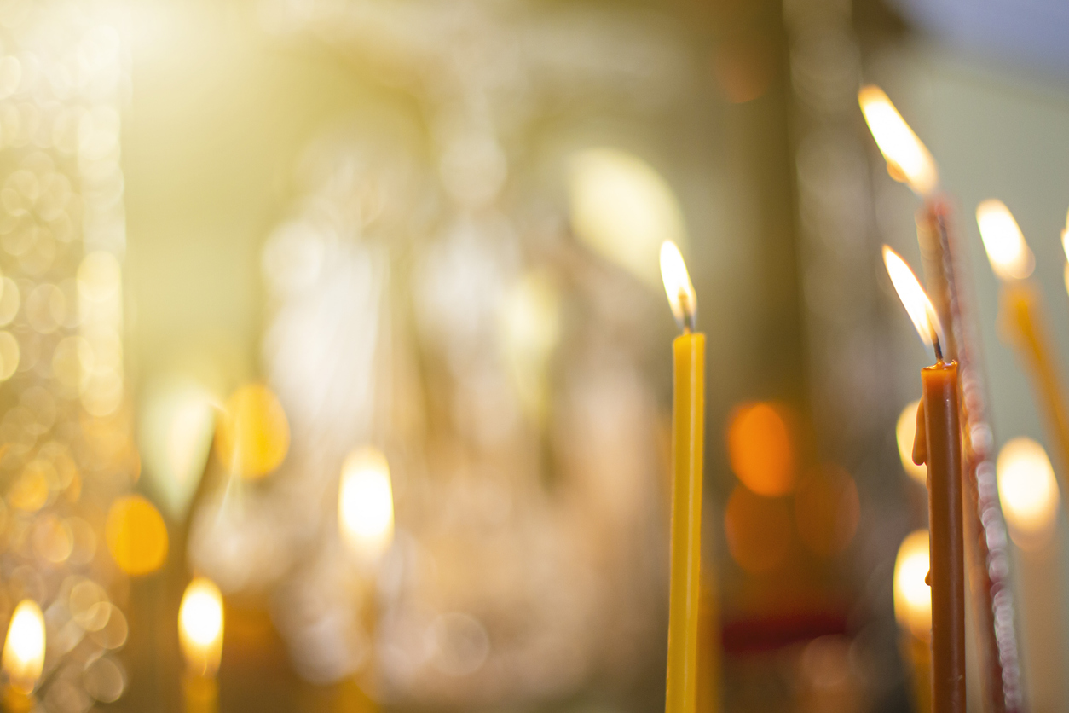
Prompt: Whats the length of the bright flame tip at 678,286
A: 2.0 cm B: 4.1 cm
Response: A

Prompt: The bright flame tip at 678,286: how wide?
Response: 0.6 cm

Prompt: What depth does the camera see the bright flame tip at 678,286 at?
A: 73.2 cm B: 22.8 cm C: 33.6 cm D: 49.6 cm
Response: B

